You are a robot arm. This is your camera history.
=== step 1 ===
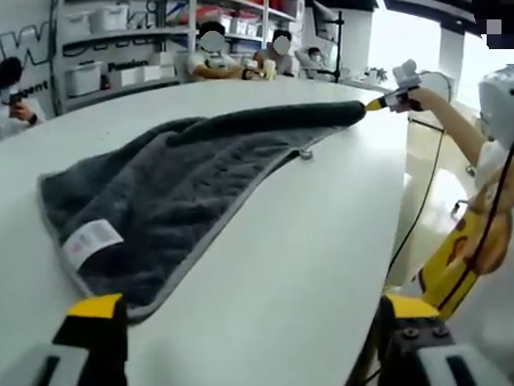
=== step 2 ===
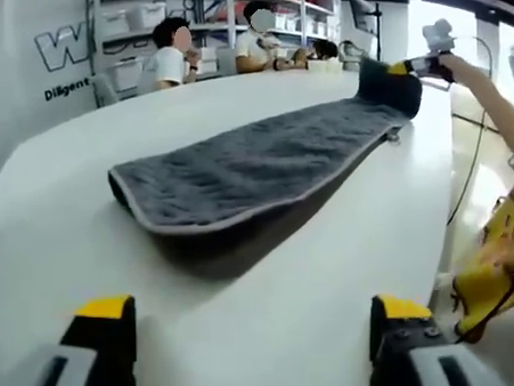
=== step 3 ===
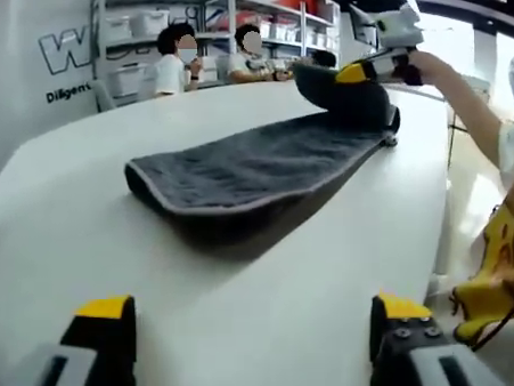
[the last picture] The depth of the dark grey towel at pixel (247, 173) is 23.2 cm.
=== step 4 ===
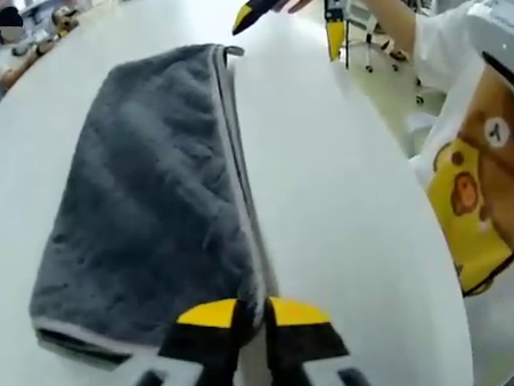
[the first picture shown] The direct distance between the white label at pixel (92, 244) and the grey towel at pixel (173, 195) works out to 12.0 cm.
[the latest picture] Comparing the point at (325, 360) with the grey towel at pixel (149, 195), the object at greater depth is the grey towel at pixel (149, 195).
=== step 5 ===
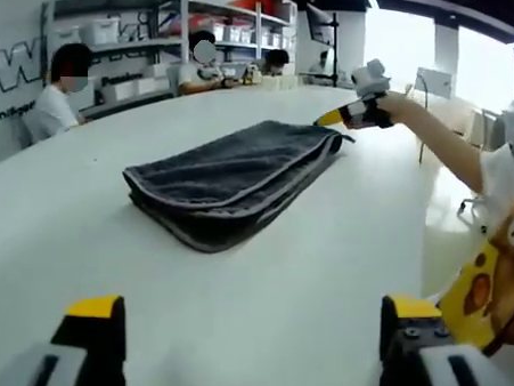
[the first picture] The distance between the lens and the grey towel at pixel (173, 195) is 25.3 cm.
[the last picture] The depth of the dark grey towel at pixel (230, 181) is 28.3 cm.
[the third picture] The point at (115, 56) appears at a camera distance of 199.3 cm.
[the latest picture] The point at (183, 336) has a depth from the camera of 15.0 cm.
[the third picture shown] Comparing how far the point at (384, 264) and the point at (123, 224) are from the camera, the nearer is the point at (384, 264).
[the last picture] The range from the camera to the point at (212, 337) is 15.2 cm.
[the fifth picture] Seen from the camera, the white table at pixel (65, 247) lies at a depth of 21.8 cm.
